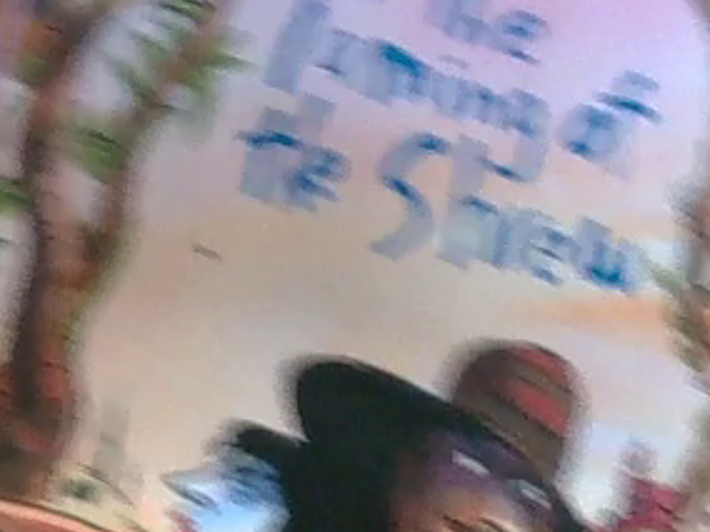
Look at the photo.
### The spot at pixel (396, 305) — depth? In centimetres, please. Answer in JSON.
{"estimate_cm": 14.4}

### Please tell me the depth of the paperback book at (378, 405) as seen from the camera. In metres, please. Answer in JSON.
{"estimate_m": 0.139}

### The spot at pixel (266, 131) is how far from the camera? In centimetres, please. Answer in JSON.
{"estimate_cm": 14.2}

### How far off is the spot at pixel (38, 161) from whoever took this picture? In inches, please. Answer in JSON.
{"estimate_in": 5.3}

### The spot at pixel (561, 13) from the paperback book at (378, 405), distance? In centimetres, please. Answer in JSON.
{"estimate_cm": 6.5}

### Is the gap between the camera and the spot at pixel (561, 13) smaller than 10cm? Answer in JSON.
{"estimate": false}

